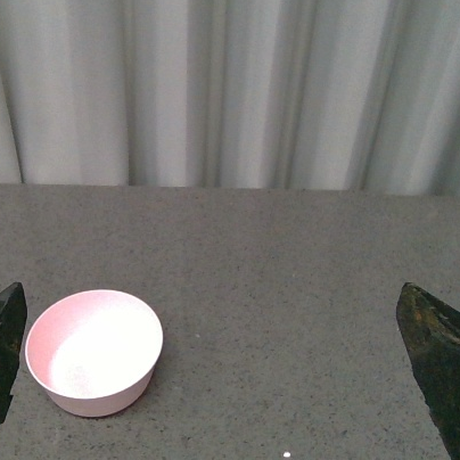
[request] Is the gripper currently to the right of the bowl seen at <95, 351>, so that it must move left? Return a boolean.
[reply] True
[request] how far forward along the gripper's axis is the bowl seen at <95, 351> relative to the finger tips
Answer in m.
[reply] 0.23m
